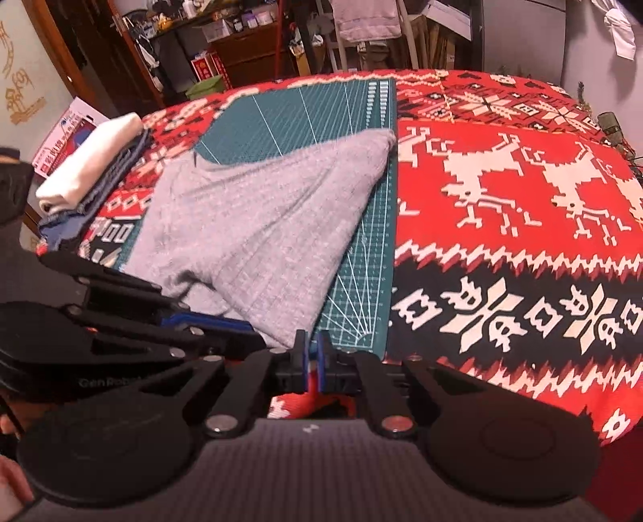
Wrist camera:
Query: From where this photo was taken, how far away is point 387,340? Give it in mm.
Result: The camera is 174 millimetres from point 387,340.
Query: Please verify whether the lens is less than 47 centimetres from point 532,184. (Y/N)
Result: Y
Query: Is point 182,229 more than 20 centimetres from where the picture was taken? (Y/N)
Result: Y
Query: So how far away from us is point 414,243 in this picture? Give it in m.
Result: I'd say 0.211 metres.
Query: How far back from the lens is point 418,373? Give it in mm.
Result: Estimated at 76 millimetres.
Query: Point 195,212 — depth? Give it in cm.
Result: Close to 26.7 centimetres.
